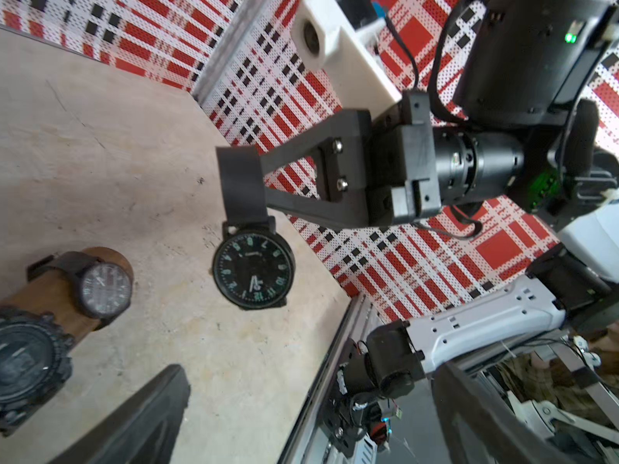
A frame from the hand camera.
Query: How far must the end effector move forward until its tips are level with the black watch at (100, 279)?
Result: 100 mm.
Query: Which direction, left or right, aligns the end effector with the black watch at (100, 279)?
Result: Left.
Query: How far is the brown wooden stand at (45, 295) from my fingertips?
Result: 194 mm.
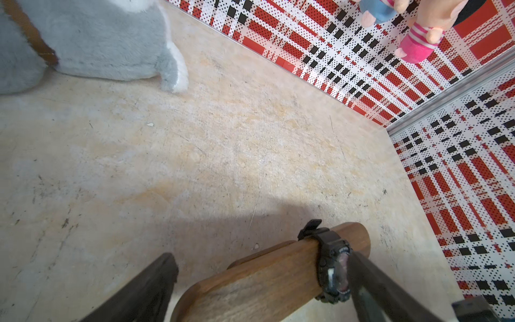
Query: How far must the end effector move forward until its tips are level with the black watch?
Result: 67 mm.
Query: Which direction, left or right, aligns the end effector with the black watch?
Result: Right.
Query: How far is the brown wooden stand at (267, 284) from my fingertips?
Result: 78 mm.
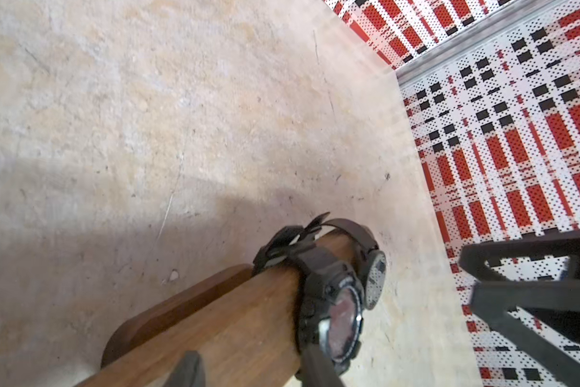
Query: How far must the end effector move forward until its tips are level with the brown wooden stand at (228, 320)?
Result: 36 mm.
